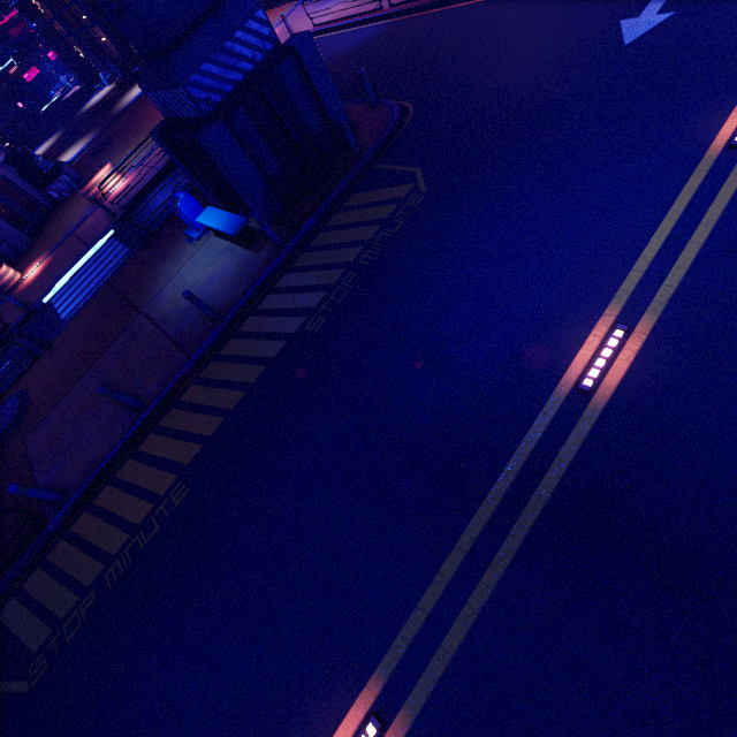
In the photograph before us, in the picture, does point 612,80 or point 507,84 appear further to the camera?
point 507,84

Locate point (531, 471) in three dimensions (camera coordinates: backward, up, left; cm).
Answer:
(-512, -143, -227)

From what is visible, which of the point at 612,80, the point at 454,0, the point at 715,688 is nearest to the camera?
the point at 715,688

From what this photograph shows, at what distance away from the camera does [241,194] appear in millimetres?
10414

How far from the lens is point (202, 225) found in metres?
12.4

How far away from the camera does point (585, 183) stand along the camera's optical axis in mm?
7113

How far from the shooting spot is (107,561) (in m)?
7.55

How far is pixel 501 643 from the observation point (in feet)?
14.4

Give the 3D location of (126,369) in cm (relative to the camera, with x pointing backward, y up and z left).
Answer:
(-1043, -2, 686)

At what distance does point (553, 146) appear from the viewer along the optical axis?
794 cm

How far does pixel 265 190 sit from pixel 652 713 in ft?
39.7

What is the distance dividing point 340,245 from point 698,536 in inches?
334

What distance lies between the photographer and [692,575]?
400cm

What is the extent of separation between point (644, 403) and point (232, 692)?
23.3ft

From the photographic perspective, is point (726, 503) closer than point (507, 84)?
Yes

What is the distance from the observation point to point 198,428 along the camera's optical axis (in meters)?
8.31

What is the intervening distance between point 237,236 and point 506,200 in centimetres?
716

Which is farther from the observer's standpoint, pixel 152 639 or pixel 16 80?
pixel 16 80

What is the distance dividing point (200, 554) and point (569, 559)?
6.02 metres

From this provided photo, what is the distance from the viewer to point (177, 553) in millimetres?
6926

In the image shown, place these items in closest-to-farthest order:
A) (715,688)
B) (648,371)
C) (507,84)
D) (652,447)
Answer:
(715,688) → (652,447) → (648,371) → (507,84)

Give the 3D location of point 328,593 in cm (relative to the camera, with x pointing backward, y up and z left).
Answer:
(-546, -334, 59)

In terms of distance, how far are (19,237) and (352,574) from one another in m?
26.6
